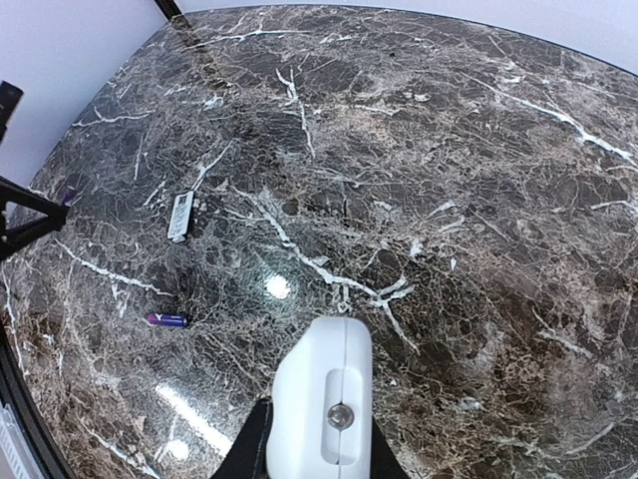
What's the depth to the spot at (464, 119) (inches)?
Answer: 11.3
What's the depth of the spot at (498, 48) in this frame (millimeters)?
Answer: 314
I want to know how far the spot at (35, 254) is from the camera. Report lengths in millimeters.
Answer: 421
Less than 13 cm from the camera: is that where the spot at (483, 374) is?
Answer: No.
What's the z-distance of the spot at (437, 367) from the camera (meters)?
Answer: 0.211
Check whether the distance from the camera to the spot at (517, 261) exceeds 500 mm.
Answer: No.
